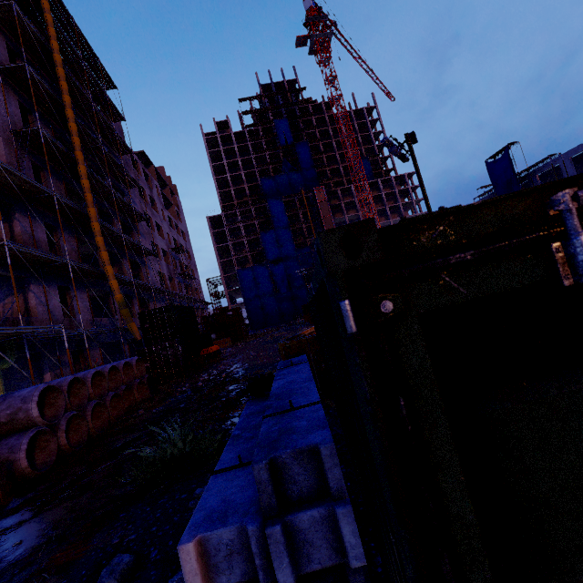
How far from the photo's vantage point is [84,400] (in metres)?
10.1

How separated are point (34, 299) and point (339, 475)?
1930cm

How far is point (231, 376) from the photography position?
15.2 meters

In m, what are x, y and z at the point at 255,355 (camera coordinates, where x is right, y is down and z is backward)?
(-2.55, 4.55, -20.64)

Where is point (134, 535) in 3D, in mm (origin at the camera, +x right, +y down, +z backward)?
(-2088, 3238, -3873)

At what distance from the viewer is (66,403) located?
9.21m

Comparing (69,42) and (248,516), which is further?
(69,42)

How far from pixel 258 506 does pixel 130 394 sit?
13.6 m

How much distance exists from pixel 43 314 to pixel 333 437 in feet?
57.6

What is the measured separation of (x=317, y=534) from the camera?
194 centimetres

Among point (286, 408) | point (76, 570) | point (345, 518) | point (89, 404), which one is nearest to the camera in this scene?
point (345, 518)

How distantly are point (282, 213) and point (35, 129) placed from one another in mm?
61286

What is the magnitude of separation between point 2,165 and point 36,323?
7672mm

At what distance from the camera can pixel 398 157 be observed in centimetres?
1922

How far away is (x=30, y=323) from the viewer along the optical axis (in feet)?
48.2

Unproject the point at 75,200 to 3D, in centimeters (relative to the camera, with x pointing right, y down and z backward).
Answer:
(-1843, -772, -2483)

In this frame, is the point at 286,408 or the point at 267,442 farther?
the point at 286,408

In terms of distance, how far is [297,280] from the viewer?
74562 millimetres

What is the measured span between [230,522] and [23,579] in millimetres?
3838

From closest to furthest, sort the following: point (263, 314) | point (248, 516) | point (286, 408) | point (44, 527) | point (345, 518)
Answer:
point (345, 518) < point (248, 516) < point (286, 408) < point (44, 527) < point (263, 314)

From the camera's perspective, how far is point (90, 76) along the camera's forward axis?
26.2 metres

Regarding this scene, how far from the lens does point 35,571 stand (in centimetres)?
370
